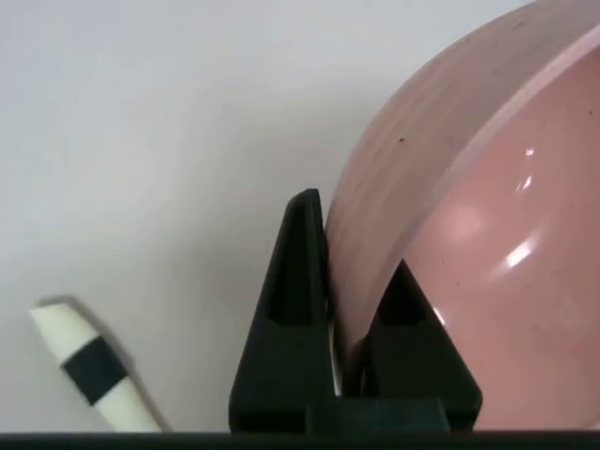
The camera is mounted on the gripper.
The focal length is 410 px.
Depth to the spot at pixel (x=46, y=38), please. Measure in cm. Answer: 24.2
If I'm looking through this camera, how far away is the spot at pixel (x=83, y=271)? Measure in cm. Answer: 20.9
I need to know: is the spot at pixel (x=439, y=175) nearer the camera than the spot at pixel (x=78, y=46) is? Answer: Yes.
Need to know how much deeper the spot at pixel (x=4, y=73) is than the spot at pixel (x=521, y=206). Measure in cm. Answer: 8.0
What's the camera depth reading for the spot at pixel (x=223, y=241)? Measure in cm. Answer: 23.4
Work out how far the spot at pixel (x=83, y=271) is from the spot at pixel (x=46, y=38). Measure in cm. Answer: 14.5
